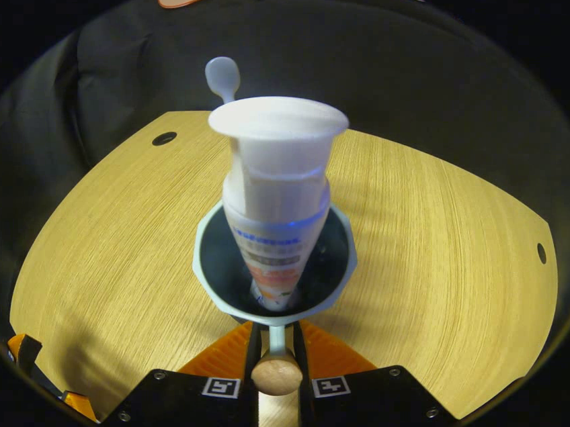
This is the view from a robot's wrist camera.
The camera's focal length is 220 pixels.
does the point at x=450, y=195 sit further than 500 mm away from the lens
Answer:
No.
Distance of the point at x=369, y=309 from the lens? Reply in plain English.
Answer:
Looking through the camera, the point at x=369, y=309 is about 16 cm away.
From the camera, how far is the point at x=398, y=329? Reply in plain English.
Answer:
The point at x=398, y=329 sits 14 cm from the camera.
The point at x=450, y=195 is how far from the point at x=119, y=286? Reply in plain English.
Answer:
A straight line from the point at x=119, y=286 to the point at x=450, y=195 would be 44 cm long.
